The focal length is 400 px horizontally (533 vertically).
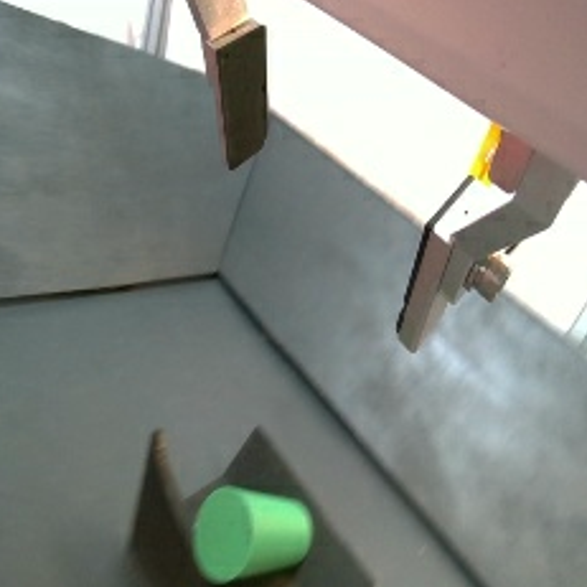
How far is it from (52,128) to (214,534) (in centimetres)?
34.3

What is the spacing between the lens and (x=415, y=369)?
1.358 ft

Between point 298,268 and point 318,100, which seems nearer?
point 298,268

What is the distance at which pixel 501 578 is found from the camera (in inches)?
12.98

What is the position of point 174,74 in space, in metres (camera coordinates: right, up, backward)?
(-0.148, 0.203, -0.494)

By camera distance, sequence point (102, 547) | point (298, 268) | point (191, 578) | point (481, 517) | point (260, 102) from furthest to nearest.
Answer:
point (298, 268)
point (481, 517)
point (102, 547)
point (191, 578)
point (260, 102)

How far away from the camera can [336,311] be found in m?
0.46

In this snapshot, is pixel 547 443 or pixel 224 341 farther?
pixel 224 341

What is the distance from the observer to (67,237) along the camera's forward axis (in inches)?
15.11

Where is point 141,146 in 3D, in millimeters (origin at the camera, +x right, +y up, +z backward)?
(-172, 125, -450)

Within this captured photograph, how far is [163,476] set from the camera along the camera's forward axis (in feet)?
0.71

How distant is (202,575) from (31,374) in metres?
0.20

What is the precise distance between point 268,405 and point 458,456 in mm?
186

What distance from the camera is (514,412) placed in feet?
1.24

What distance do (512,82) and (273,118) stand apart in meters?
0.59

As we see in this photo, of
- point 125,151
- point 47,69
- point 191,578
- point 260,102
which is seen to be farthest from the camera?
point 125,151

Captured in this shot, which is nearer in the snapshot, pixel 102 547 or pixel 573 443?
pixel 102 547

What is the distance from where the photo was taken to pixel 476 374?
0.40 meters

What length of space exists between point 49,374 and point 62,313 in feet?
0.22

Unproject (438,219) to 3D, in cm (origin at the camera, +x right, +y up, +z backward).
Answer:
(3.7, 1.4, -10.2)

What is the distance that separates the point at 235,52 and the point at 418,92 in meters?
0.48

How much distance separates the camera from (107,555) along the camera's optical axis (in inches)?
9.49

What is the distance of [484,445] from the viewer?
14.67 inches
